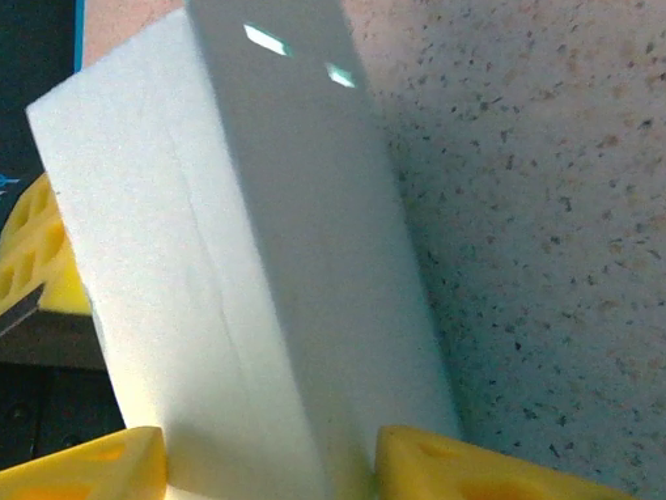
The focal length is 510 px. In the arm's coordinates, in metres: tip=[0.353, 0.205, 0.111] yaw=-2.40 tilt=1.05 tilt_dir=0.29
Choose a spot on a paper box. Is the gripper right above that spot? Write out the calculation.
Paper box: at (236, 242)
Going straight down, the gripper lands at: (269, 450)
Error right in the image ≈ 0.006 m (as if seen from straight overhead; perspective puts the point's pixel left of the landing spot)
Error up in the image ≈ 0.038 m
Image right, in the arm's axes = (cos(yaw), sin(yaw)) = (cos(-2.40), sin(-2.40)) = (-0.737, -0.675)
Image up, in the arm's axes = (-sin(yaw), cos(yaw)) = (0.675, -0.737)
Move = error right * image right + error up * image up = 0.006 * (-0.737, -0.675) + 0.038 * (0.675, -0.737) = (0.021, -0.032) m
New position = tip + move = (0.353, 0.205) + (0.021, -0.032) = (0.374, 0.173) m
Distance to move = sqrt(0.021^2 + (-0.032)^2) = 0.038 m
Lined up (within 0.02 m)? 0.038 >= 0.02, so no
